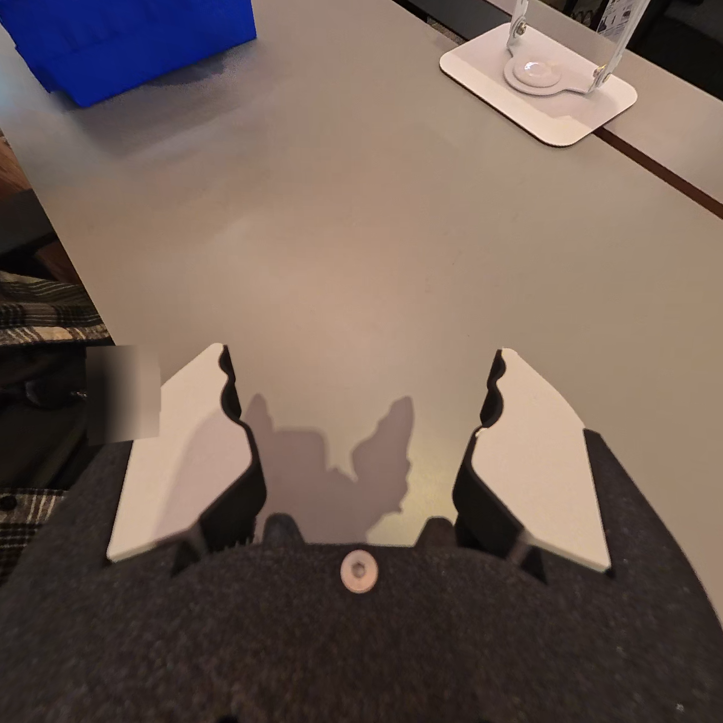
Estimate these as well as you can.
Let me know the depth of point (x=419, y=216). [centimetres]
33 centimetres.
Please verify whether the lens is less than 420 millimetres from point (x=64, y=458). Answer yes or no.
Yes.
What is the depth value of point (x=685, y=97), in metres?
0.39 metres.
